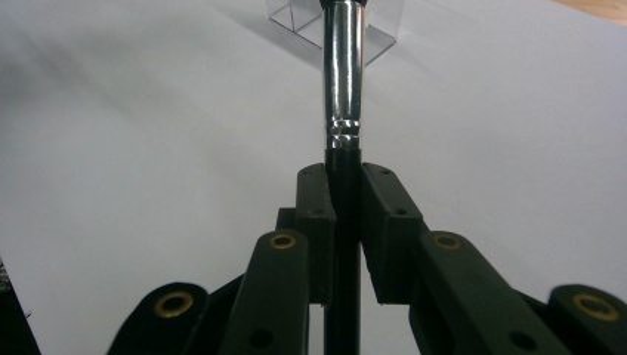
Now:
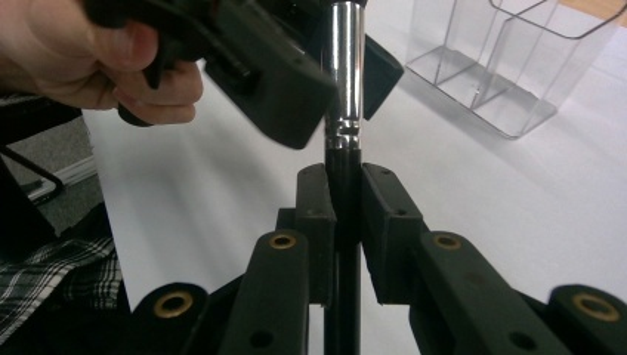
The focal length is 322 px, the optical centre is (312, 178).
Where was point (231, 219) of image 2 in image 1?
[106, 178]
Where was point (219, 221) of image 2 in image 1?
[94, 182]
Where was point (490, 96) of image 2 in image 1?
hidden
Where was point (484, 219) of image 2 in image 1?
hidden
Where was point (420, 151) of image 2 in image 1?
[280, 91]
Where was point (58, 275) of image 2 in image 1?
out of view
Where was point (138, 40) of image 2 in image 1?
out of view
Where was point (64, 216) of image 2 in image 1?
out of view
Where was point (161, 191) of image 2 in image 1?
[32, 165]
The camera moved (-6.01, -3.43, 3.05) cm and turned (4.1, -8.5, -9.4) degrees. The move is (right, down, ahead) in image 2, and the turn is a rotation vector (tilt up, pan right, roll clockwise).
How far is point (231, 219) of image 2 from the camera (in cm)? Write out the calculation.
In image 1: (106, 178)
Lens distortion: small
Corrected for the turn = (106, 178) rotated by (-4.1, 8.5, 9.4) degrees = (169, 173)
Disparity in x = 169 − 231 = -62 px
Pixels from centre = 169 − 312 = -143 px
Depth = (focal length × move right − pixels from centre × move ahead) ÷ disparity = (322 × (-6.01) − (-143) × 3.05) ÷ (-62) = (-1935.22 − (-436.15)) ÷ (-62) = -1499.07 ÷ (-62) = 24.2 cm
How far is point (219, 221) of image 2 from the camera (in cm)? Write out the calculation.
In image 1: (94, 182)
Lens distortion: small
Corrected for the turn = (94, 182) rotated by (-4.1, 8.5, 9.4) degrees = (158, 175)
Disparity in x = 158 − 219 = -61 px
Pixels from centre = 158 − 312 = -154 px
Depth = (focal length × move right − pixels from centre × move ahead) ÷ disparity = (322 × (-6.01) − (-154) × 3.05) ÷ (-61) = (-1935.22 − (-469.7)) ÷ (-61) = -1465.52 ÷ (-61) = 24.0 cm
